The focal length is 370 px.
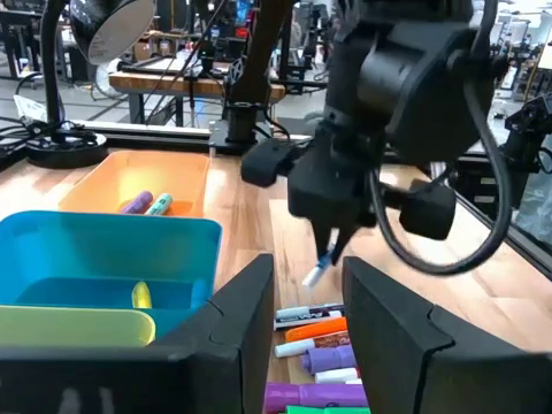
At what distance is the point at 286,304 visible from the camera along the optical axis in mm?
355

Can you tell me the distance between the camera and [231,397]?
0.166 feet

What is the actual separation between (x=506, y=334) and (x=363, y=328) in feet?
1.067

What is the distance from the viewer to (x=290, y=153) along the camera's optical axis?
0.334 m

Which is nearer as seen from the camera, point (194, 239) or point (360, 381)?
point (360, 381)

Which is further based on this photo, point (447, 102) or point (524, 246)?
point (524, 246)

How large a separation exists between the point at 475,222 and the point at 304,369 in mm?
409

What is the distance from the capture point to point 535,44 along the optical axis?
3.649m

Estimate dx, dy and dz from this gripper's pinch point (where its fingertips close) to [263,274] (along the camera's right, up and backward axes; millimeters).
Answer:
(-14, 4, 19)

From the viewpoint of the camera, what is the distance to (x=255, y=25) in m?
0.561

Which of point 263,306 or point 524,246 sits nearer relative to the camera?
point 263,306

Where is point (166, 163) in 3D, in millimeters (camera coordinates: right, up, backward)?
(-156, 61, -532)

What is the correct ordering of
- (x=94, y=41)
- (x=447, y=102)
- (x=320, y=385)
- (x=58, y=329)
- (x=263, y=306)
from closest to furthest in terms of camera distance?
(x=263, y=306), (x=447, y=102), (x=58, y=329), (x=320, y=385), (x=94, y=41)

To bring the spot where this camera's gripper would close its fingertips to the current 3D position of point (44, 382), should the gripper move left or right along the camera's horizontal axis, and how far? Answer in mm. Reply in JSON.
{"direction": "left", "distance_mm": 34}

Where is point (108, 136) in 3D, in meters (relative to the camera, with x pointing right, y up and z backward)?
(-0.335, 0.142, -0.750)

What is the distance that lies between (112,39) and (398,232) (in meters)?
0.516

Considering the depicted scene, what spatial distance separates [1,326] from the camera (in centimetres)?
21.9

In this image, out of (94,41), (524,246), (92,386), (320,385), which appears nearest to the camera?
(92,386)

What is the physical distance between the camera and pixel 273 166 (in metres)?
0.323

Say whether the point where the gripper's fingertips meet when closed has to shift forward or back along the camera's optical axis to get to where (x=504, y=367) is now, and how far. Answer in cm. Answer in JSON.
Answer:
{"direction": "back", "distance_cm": 6.7}

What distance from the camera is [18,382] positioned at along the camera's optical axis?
0.035 metres

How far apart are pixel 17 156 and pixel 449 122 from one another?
0.668 metres

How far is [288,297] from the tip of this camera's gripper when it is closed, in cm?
26.4

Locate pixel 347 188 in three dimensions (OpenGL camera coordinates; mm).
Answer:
(50, 13, -258)

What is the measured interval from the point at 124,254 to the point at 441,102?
0.980 feet

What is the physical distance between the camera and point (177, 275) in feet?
1.197

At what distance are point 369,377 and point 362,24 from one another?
204 millimetres
